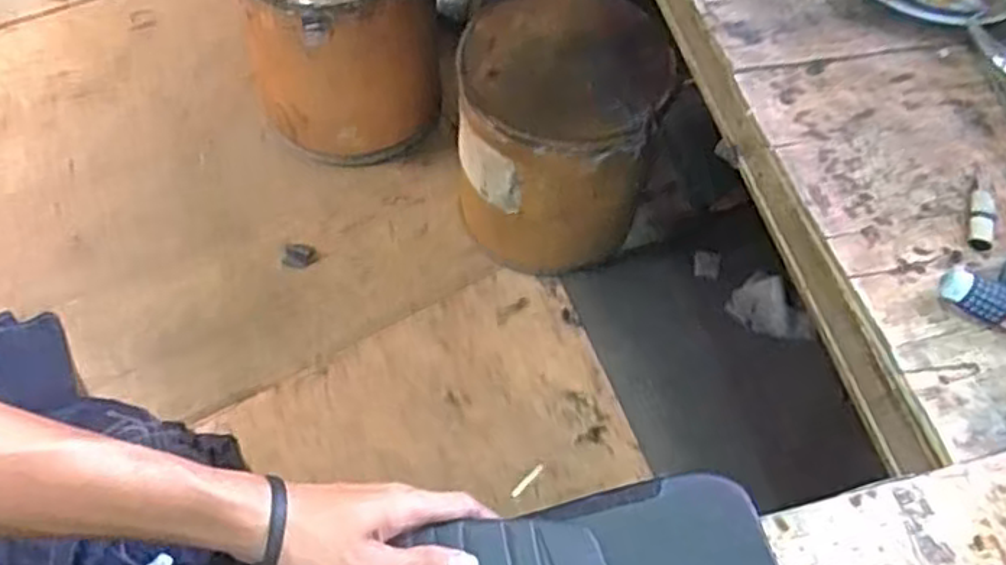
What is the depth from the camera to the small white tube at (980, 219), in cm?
68.2
